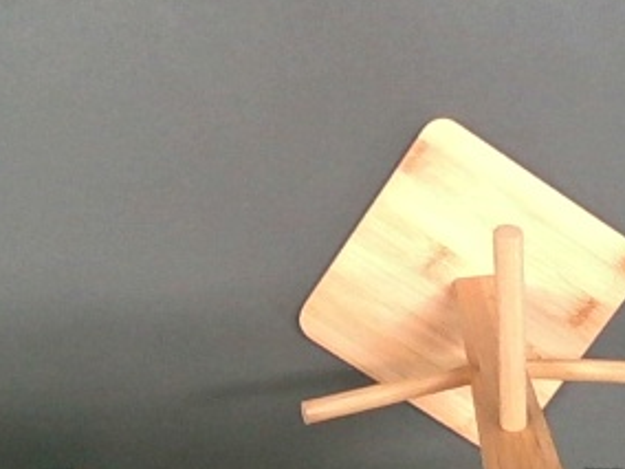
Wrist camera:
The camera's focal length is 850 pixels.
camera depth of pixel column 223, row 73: 52.4 centimetres.
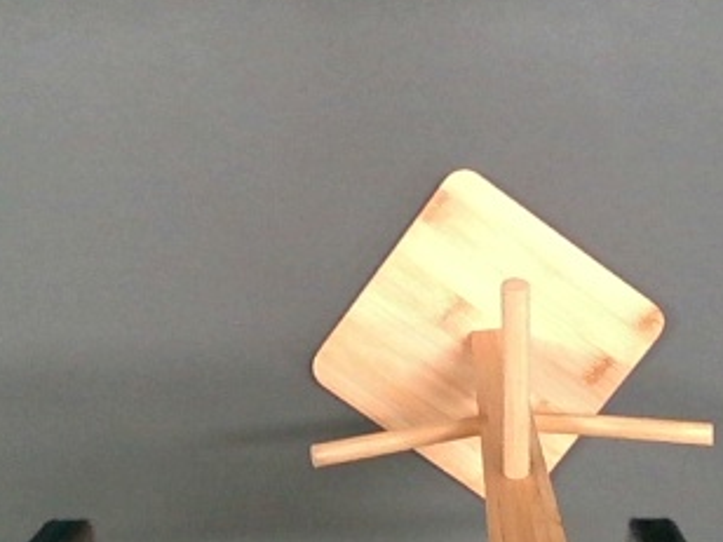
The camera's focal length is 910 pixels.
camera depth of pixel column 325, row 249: 56.5 centimetres.
